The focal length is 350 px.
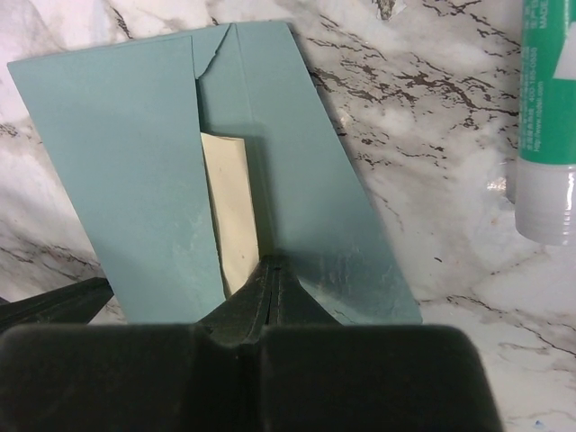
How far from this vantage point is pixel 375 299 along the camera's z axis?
0.460 feet

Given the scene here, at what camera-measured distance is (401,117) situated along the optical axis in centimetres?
10.6

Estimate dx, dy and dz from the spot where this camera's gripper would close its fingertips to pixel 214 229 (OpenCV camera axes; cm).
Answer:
(-2.7, -1.4, 0.3)

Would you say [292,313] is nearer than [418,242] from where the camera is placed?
Yes

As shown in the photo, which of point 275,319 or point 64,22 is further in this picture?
point 64,22

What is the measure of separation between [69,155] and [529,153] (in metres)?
0.179

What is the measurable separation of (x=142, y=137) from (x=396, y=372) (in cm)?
13.8

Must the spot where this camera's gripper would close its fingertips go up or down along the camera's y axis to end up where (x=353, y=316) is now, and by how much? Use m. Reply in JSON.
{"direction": "down", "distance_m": 0.022}

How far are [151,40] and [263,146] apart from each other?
0.176 ft

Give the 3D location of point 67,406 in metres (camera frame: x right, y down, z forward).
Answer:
(-0.019, 0.016, 0.030)

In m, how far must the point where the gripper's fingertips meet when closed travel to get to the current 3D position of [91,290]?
0.116

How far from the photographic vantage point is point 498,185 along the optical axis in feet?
0.346

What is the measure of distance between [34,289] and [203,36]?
238mm

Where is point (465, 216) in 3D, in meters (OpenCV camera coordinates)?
(0.057, 0.000, 0.113)

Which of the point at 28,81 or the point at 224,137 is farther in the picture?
the point at 28,81

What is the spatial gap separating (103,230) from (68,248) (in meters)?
0.050

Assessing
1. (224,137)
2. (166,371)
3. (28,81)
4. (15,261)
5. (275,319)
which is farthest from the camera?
(15,261)

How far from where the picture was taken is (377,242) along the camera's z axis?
0.128 m

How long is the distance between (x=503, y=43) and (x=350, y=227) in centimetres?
7.0

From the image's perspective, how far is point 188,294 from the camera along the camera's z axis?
18.2cm

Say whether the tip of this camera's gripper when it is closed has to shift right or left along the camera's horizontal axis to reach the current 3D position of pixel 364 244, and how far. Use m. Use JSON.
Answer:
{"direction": "right", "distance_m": 0.033}

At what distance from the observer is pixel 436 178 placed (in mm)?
111

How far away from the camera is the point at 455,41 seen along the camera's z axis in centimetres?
9.2

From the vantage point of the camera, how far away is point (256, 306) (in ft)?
0.301

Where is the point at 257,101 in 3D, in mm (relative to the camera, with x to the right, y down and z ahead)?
(-11, -39, 118)

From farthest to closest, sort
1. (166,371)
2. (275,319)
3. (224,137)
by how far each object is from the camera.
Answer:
(224,137)
(275,319)
(166,371)

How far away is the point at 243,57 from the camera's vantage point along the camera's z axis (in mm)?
113
